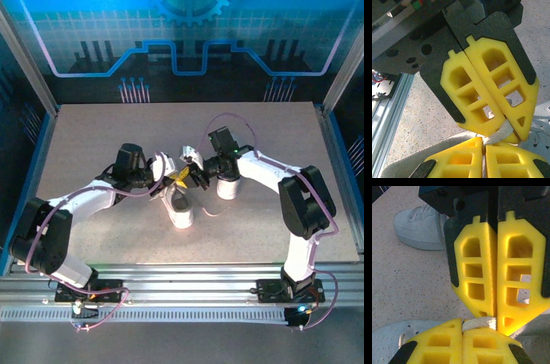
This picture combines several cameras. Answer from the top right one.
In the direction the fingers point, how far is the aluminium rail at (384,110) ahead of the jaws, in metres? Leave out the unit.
0.213
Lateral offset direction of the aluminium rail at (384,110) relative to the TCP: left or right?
left
